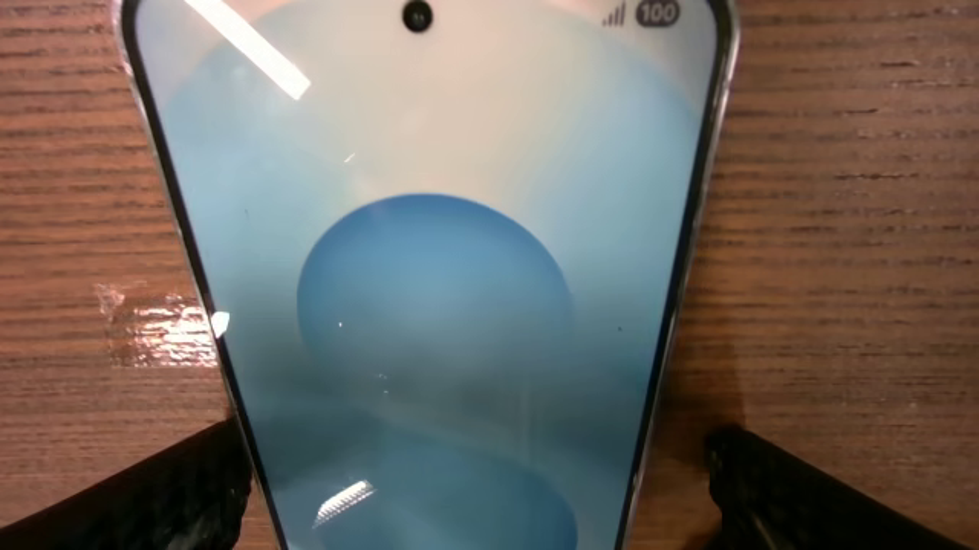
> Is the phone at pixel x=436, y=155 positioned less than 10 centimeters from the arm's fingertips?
yes
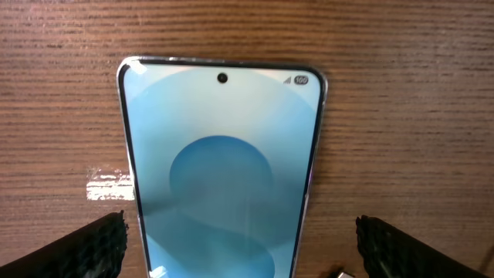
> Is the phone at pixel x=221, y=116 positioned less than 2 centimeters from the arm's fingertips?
no
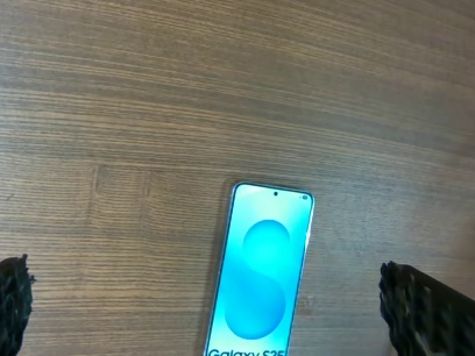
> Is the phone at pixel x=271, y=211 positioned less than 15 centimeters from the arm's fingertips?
no
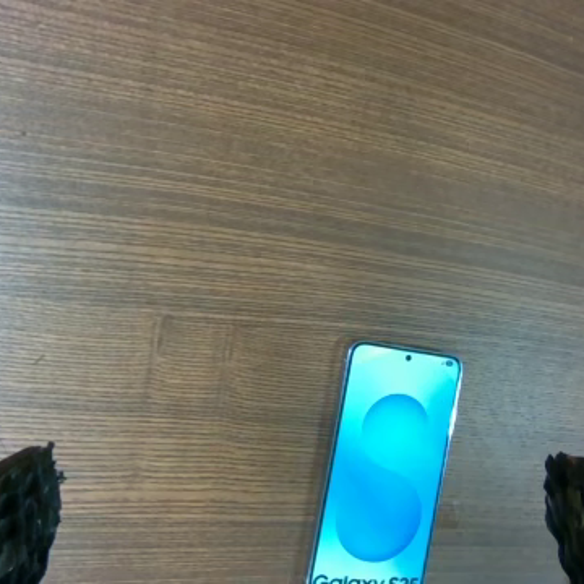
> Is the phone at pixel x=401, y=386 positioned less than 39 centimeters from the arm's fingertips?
yes
